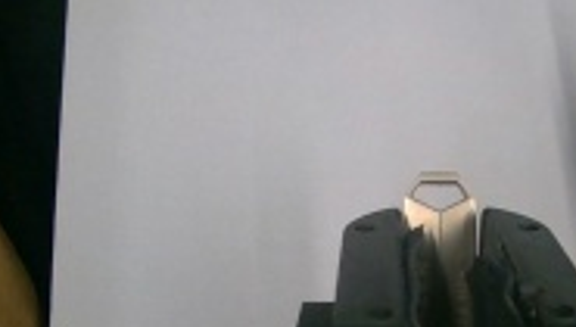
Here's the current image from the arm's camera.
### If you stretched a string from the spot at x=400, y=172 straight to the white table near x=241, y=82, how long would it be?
50 millimeters

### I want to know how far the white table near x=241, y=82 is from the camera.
189 millimeters

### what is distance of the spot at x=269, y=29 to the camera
193 millimeters

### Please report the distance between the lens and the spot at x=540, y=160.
173 millimeters

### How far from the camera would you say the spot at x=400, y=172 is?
175 millimeters

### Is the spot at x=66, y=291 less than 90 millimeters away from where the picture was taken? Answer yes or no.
no

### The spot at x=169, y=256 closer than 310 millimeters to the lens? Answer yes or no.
yes

